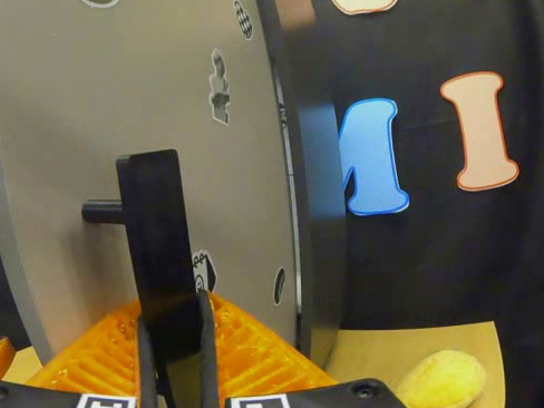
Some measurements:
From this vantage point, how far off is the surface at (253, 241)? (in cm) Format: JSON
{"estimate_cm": 27.9}
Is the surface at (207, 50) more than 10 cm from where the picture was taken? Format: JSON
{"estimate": true}
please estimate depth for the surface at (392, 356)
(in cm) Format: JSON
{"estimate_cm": 71.4}
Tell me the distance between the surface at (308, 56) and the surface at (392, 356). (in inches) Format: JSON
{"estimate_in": 27.9}
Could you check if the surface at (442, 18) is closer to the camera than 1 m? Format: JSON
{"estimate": true}
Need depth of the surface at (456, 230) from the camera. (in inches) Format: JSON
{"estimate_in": 29.5}
